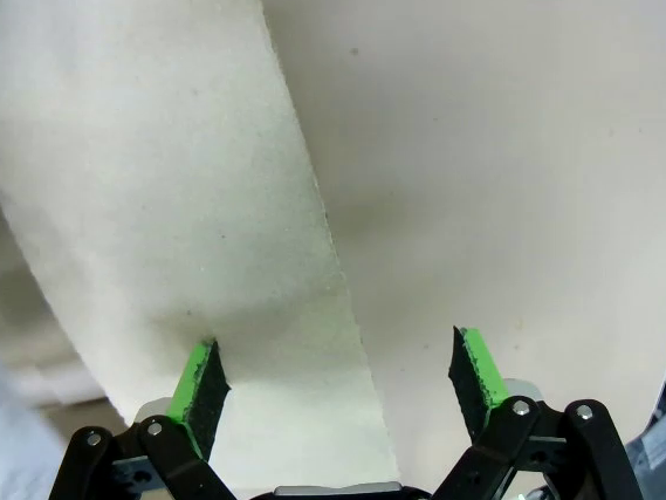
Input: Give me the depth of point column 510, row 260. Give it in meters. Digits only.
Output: 0.286
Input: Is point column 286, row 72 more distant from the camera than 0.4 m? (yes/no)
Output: no
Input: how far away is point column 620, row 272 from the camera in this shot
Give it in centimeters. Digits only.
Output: 30.5
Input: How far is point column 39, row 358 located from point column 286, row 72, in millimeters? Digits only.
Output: 277
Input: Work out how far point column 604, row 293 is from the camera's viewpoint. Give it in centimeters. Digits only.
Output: 31.1
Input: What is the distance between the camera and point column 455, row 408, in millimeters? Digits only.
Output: 340
